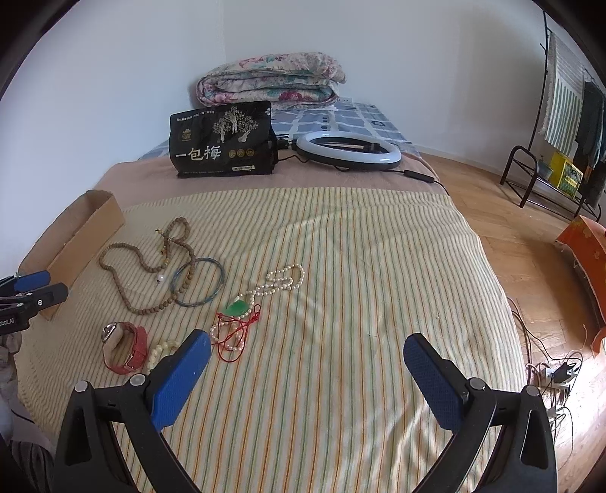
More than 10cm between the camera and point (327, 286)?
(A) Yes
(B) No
A

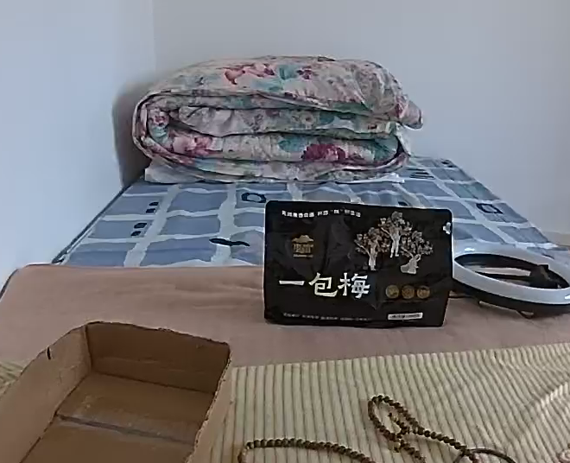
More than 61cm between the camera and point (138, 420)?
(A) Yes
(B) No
B

